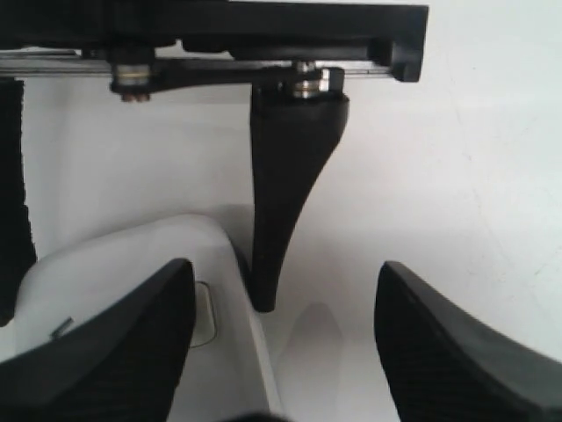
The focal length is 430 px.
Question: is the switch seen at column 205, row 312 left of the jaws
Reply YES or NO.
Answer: YES

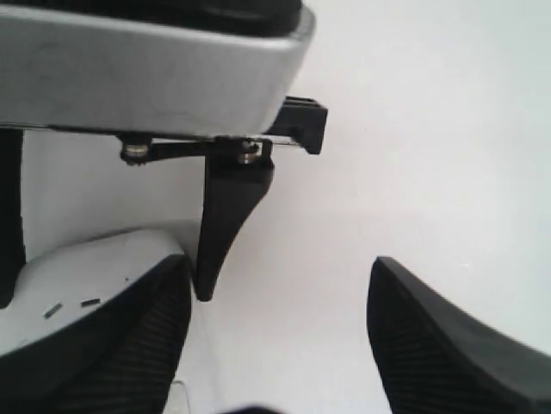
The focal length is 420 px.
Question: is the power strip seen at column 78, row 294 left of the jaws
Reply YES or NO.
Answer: YES

